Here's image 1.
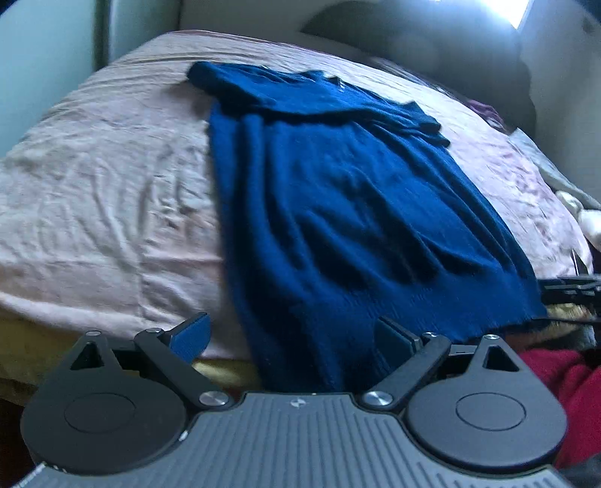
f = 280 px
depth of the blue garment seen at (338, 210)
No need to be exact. 22 cm.
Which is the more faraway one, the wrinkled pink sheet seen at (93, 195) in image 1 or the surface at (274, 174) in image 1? The surface at (274, 174) in image 1.
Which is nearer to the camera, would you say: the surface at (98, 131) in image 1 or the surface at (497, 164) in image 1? The surface at (98, 131) in image 1.
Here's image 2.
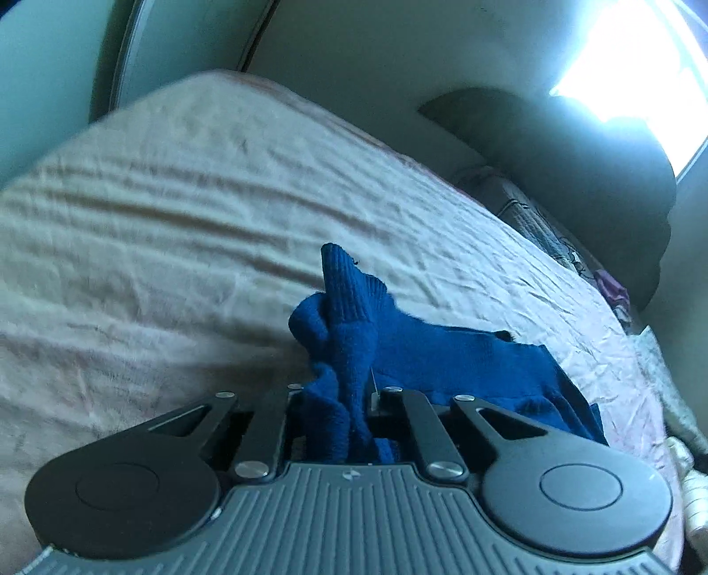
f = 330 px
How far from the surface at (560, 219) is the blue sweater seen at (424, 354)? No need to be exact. 161 cm.
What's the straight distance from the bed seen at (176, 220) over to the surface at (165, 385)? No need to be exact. 12 cm.
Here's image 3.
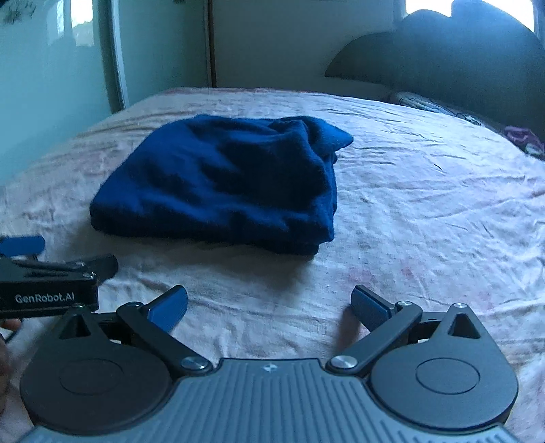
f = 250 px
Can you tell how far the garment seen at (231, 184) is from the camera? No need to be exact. 20 cm.
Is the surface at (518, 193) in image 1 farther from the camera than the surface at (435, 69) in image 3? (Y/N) N.
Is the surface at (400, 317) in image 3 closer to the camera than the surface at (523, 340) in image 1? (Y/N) Y.
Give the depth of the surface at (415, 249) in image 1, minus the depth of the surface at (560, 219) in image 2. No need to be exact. -118 cm.
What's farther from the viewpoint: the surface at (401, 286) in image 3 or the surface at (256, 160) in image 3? The surface at (256, 160) in image 3.
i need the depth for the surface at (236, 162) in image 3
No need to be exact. 21 cm.
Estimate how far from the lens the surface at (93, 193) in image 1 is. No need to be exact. 17 cm.
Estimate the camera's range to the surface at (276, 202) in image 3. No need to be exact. 18 cm.
